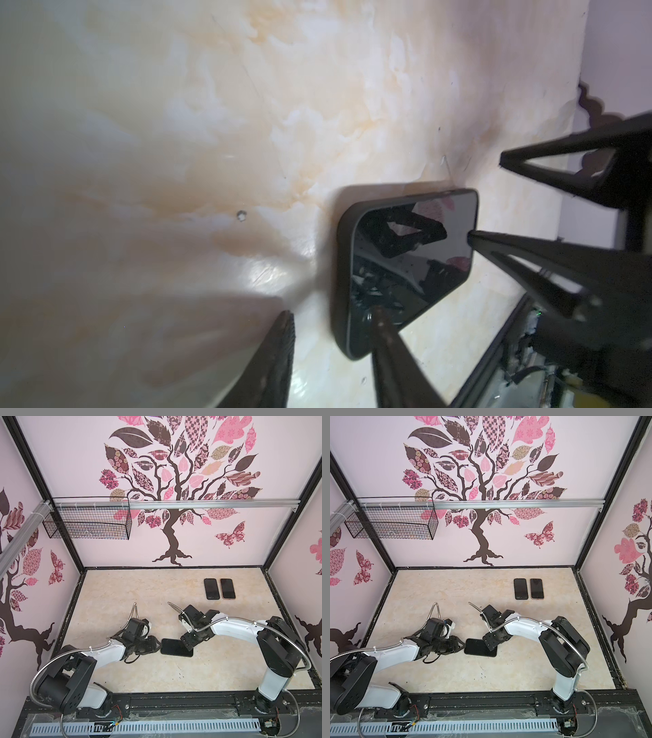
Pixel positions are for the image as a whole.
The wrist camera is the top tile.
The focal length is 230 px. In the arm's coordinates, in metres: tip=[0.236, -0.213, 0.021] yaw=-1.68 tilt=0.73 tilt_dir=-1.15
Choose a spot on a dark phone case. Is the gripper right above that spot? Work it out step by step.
Dark phone case: at (342, 283)
Going straight down, the gripper lands at: (309, 309)
Gap right in the image ~ 0.014 m
Gap up in the image ~ 0.011 m
Image right, in the arm's axes = (cos(yaw), sin(yaw)) = (cos(-1.68), sin(-1.68)) = (-0.109, -0.994)
Image up, in the arm's axes = (-sin(yaw), cos(yaw)) = (0.994, -0.109)
Move = gap right * image right + gap up * image up = 0.014 * (-0.109, -0.994) + 0.011 * (0.994, -0.109) = (0.009, -0.015) m
New position = tip + move = (0.236, -0.213) + (0.009, -0.015) = (0.245, -0.228) m
Distance to move = sqrt(0.009**2 + (-0.015)**2) = 0.017 m
Lined up (within 0.02 m)? 0.017 < 0.02, so yes
